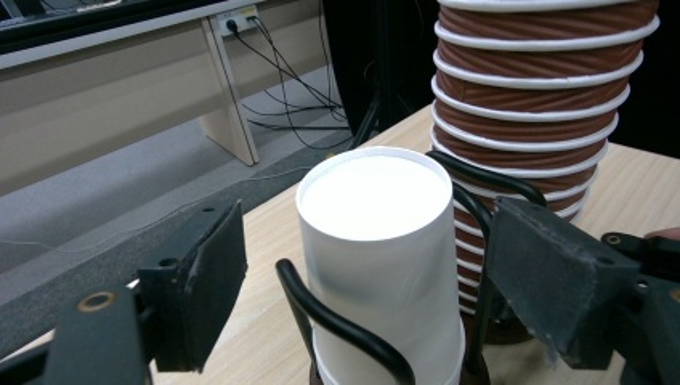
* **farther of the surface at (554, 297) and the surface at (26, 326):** the surface at (26, 326)
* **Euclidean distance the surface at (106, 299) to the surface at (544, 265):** 0.089 m
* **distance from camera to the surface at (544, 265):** 0.077 m
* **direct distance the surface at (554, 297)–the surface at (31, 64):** 1.460 m
